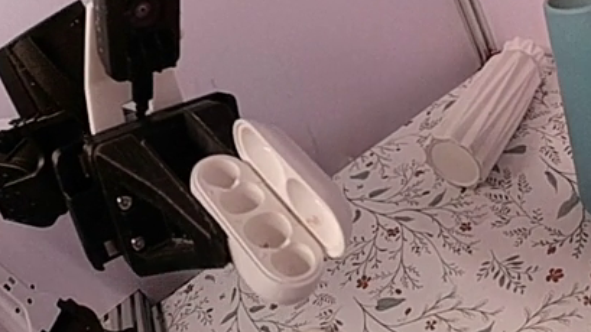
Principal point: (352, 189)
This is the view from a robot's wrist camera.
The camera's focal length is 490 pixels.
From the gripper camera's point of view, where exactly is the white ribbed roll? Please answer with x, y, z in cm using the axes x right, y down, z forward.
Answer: (13.9, -6.9, 53.9)
